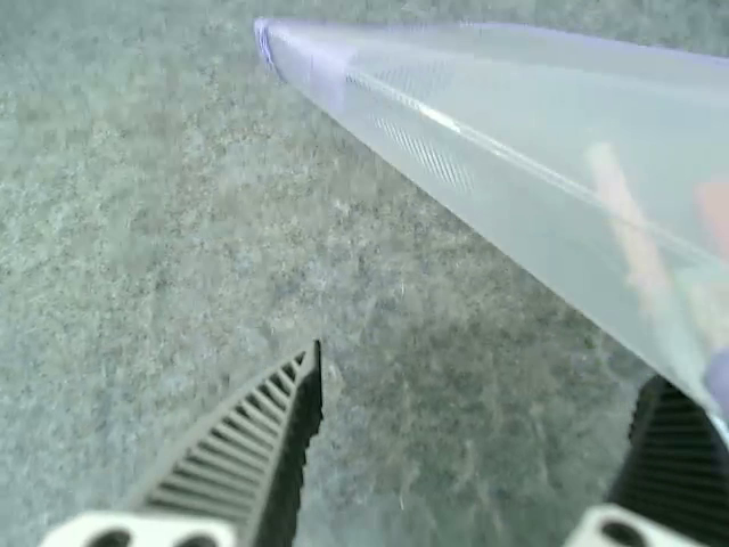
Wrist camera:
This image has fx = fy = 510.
(1) The spot at pixel (616, 382) and the spot at pixel (62, 152): which of them is farther from the lens?
Solution: The spot at pixel (62, 152)
(2) Depth reading at the spot at pixel (182, 486)?
Solution: 8.1 cm
(3) how far the spot at pixel (616, 382) from the spot at pixel (201, 479)
Solution: 15.7 cm
